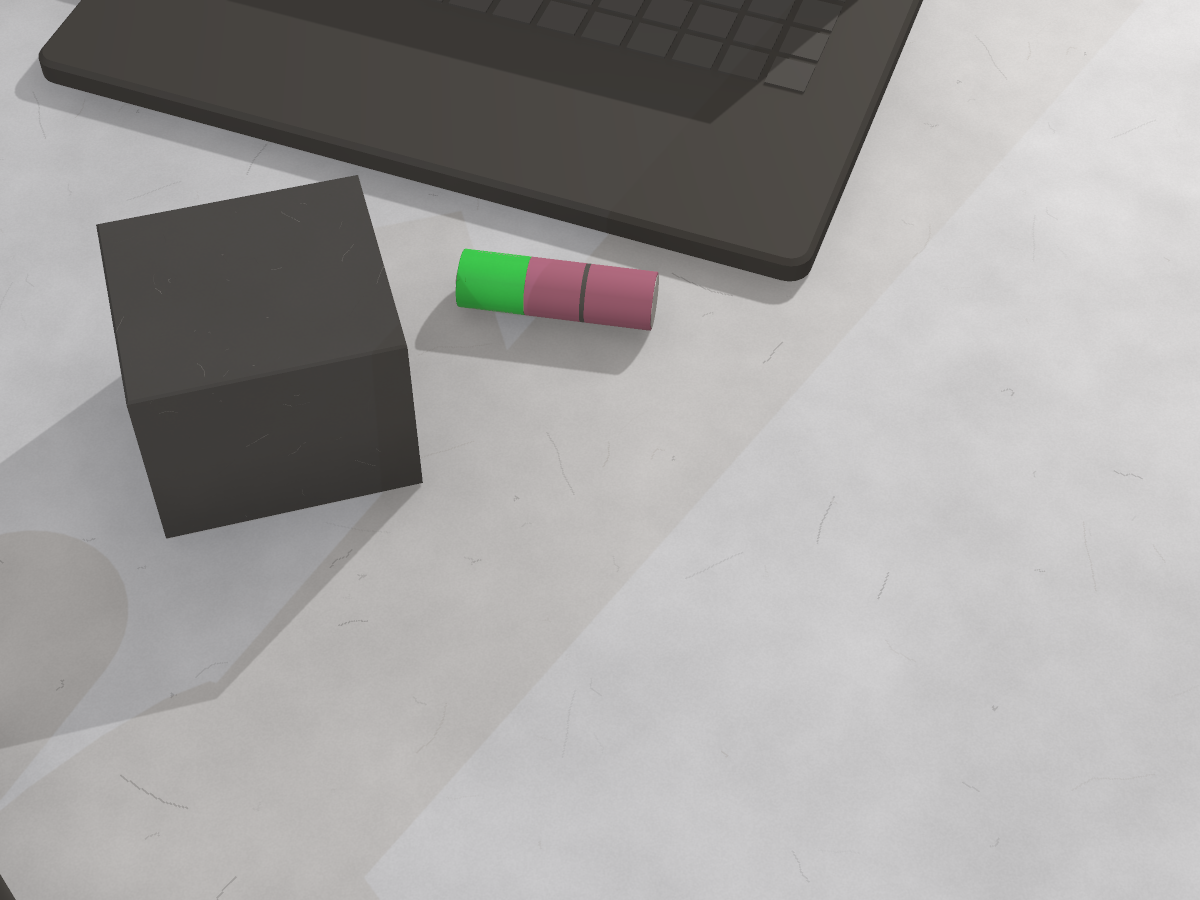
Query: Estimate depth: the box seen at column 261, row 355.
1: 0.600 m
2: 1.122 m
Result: 1
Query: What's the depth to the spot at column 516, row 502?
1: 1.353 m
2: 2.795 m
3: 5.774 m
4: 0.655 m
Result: 4
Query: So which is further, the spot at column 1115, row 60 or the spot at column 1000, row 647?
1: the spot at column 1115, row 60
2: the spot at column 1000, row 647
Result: 1
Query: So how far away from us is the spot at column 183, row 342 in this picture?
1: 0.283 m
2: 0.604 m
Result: 2
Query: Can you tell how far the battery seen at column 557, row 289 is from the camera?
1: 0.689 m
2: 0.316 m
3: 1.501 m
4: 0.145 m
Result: 1
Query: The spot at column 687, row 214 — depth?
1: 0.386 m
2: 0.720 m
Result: 2
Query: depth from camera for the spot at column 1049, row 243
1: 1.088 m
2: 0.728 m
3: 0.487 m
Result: 2
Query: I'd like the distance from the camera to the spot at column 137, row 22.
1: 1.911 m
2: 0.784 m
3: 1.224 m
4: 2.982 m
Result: 2
